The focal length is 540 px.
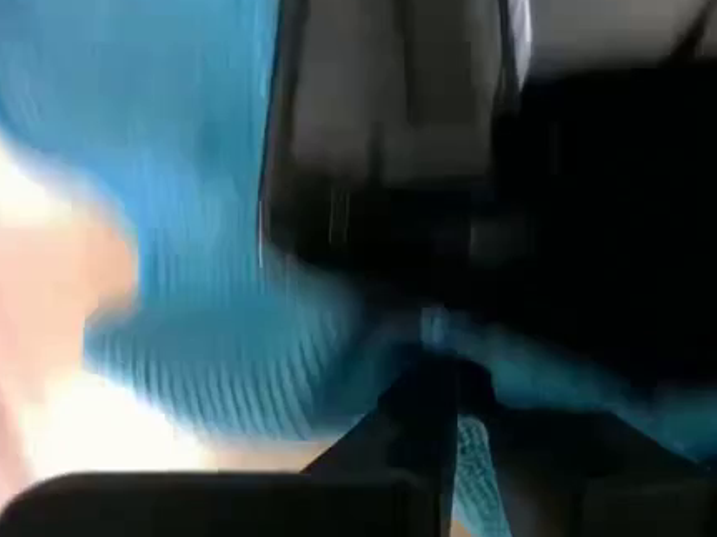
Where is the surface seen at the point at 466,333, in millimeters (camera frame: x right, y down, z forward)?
(21, 13, 104)

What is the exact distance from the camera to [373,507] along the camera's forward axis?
1.37 inches

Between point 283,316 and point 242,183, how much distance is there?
2.9 centimetres

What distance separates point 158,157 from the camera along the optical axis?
12.2cm

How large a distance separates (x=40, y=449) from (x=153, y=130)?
91 mm

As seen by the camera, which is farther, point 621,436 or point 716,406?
point 716,406

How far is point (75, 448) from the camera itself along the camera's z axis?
0.484ft

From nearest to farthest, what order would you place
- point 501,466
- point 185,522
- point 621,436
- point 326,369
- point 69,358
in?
point 185,522 → point 621,436 → point 501,466 → point 326,369 → point 69,358

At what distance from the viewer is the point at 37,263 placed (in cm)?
14.0

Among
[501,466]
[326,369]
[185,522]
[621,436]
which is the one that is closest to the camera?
[185,522]

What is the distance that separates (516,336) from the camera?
10.2cm

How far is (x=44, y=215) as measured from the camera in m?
0.136

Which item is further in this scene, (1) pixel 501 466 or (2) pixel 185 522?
(1) pixel 501 466

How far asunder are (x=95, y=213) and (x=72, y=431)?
0.058 metres

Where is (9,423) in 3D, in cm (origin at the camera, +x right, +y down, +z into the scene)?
(-9.1, 4.1, 15.2)

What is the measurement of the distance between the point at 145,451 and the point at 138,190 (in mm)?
67

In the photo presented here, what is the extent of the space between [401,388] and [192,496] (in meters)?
0.048

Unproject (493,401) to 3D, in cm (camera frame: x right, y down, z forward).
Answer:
(2.3, 2.2, 8.8)

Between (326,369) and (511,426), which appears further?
(326,369)

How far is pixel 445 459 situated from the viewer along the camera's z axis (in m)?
0.063

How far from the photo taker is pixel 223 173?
118 mm

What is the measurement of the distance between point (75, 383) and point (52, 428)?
0.015m

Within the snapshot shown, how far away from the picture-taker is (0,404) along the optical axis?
0.151 m
